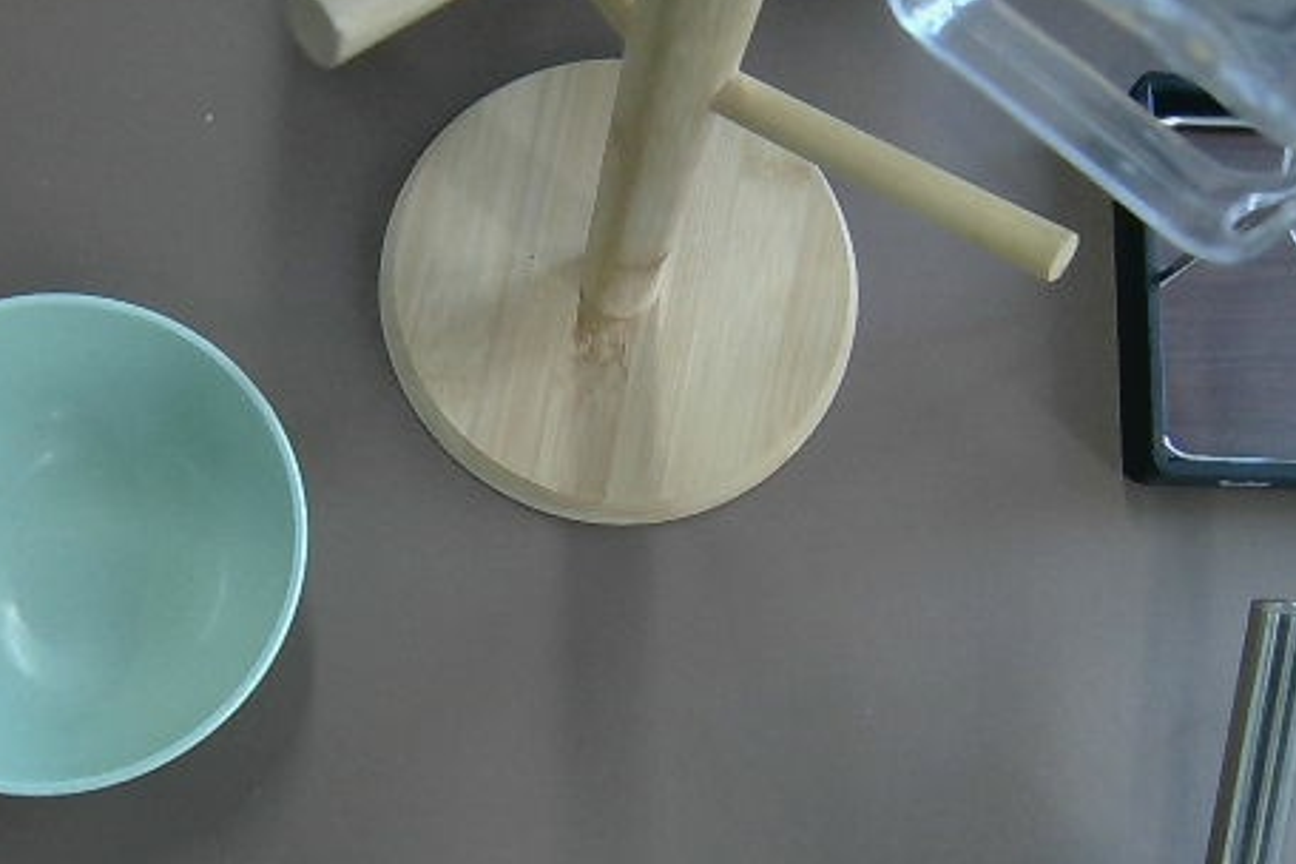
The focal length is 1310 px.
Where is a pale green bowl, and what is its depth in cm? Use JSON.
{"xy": [52, 518], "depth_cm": 39.0}
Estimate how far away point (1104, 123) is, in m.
0.193
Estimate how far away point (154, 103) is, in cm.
42.3
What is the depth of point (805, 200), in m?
0.415
